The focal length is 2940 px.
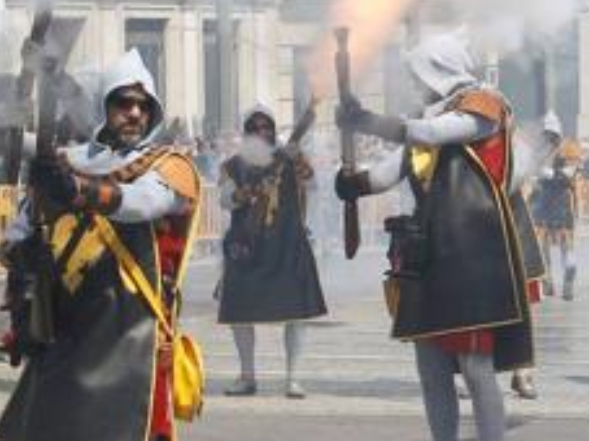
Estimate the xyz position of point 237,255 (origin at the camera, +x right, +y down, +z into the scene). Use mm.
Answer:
(-330, 203, 17048)

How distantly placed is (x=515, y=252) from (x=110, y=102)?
2638 millimetres

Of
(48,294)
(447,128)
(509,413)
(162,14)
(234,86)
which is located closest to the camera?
(48,294)

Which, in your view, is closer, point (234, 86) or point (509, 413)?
point (509, 413)

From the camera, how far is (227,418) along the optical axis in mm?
15154

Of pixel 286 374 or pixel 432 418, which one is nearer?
pixel 432 418

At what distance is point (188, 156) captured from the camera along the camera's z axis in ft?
32.1

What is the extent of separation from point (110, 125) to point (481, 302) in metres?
2.47

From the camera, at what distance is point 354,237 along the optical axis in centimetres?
1198

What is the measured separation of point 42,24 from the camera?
30.9 feet

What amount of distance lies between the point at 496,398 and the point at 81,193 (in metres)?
2.85

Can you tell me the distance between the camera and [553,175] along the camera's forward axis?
28011 millimetres

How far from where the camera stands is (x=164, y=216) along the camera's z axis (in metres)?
9.56

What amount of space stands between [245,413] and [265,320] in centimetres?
128

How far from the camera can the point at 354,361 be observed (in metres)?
19.6

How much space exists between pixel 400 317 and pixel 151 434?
2.31 meters

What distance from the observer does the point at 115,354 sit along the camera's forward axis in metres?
9.54

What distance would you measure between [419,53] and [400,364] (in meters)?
7.69

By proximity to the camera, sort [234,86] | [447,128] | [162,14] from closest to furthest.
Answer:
[447,128]
[162,14]
[234,86]

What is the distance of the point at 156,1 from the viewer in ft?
74.0

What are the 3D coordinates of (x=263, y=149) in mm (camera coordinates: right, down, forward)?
(-180, -414, 17067)

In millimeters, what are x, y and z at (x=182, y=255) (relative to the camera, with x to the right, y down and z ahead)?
(-369, 116, 9772)

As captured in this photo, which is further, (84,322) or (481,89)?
(481,89)
